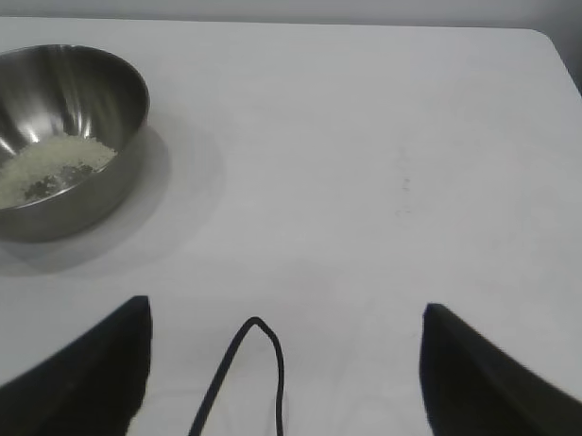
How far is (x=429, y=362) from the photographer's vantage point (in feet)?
0.38

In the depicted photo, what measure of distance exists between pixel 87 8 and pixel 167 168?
0.40 meters

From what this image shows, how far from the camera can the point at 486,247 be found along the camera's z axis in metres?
0.40

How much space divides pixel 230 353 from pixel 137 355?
23.7 cm

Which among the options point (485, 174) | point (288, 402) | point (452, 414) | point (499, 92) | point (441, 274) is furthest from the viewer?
point (499, 92)

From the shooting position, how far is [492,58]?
571mm

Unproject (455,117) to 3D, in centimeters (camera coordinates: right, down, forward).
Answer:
(17.1, -10.5, 50.4)

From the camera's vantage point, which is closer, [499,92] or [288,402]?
[288,402]

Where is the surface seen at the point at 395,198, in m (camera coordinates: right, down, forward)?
(0.094, -0.017, 0.434)

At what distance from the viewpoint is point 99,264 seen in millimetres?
398

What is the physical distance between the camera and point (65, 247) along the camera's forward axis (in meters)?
0.41

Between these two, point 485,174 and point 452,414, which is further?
point 485,174

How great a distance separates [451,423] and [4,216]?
0.33m

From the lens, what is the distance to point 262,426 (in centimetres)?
31.5

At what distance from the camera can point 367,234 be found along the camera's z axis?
0.41 m

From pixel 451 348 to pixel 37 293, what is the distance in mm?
364

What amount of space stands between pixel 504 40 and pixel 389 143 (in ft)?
0.81

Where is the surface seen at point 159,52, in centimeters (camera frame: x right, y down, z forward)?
(-16.5, -20.8, 60.6)

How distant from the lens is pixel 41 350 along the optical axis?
35.2 cm

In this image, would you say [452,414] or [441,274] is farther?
[441,274]

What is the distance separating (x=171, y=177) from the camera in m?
0.46

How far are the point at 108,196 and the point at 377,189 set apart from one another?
23.1 centimetres

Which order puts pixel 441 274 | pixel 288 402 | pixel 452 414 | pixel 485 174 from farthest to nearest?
1. pixel 485 174
2. pixel 441 274
3. pixel 288 402
4. pixel 452 414
